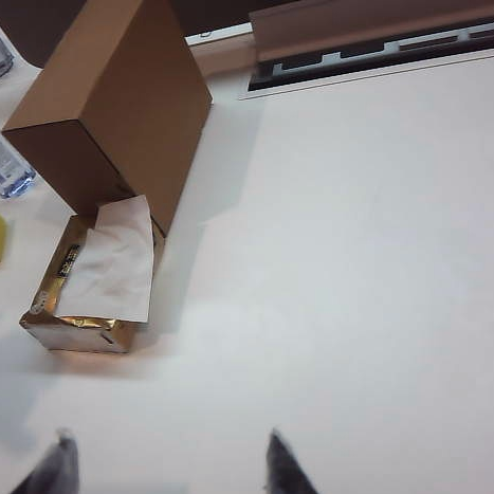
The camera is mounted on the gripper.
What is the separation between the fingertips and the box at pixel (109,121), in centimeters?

39.9 cm.

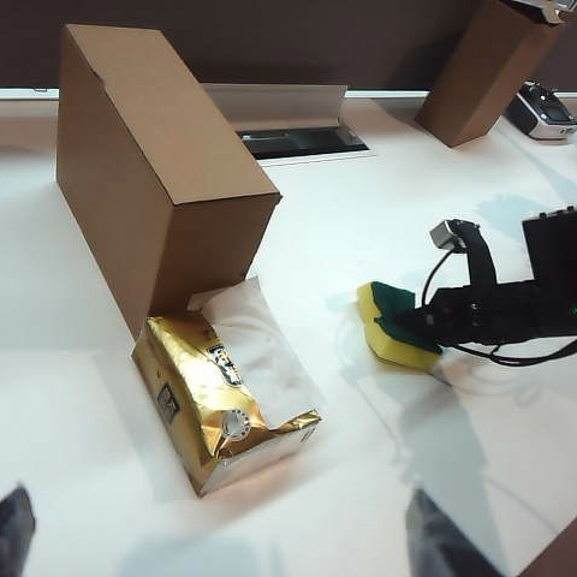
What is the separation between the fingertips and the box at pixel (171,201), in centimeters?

29.8 cm.

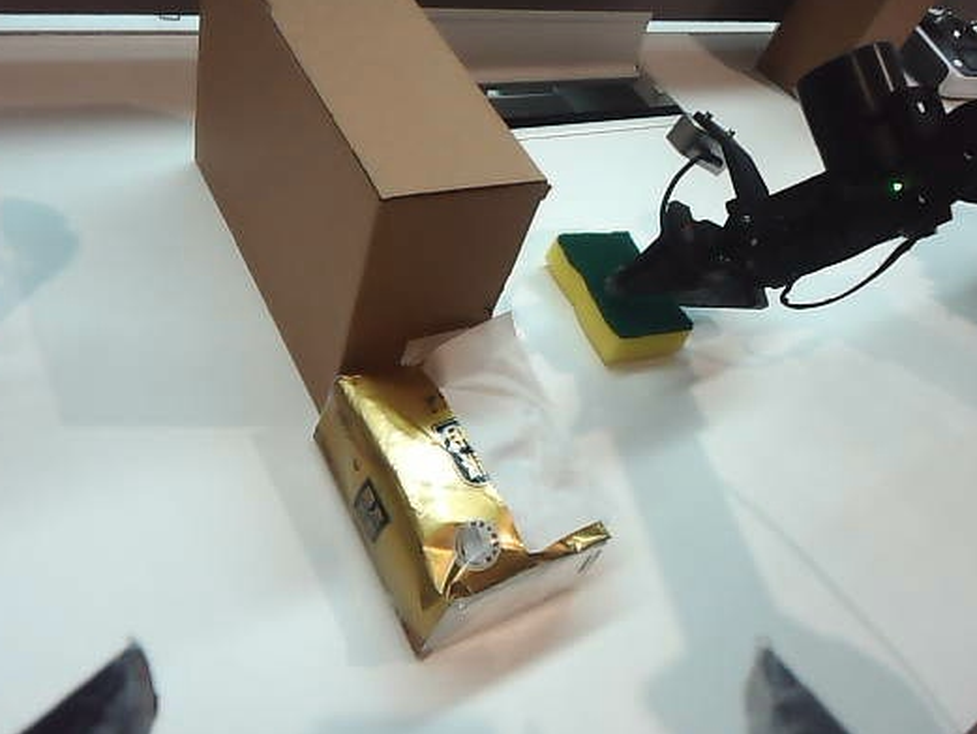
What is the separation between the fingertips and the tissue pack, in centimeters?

30.5 cm.

